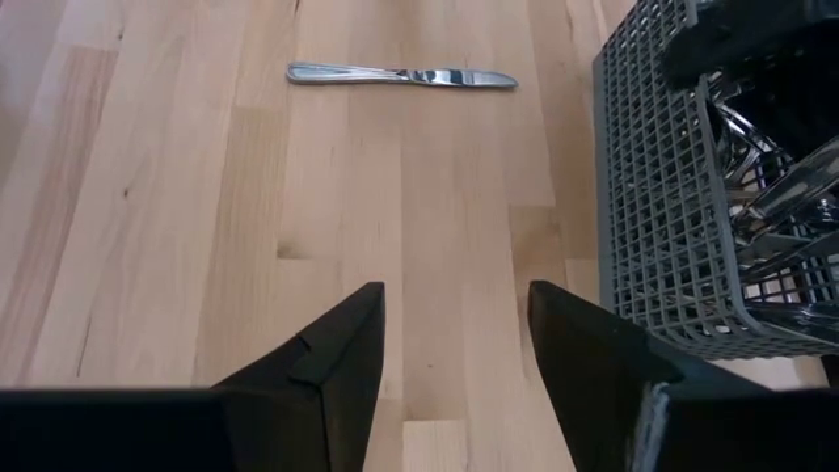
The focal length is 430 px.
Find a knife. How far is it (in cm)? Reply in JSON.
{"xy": [307, 72], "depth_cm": 37.4}
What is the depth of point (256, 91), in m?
0.362
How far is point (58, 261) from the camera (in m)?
0.288
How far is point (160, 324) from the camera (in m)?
0.288
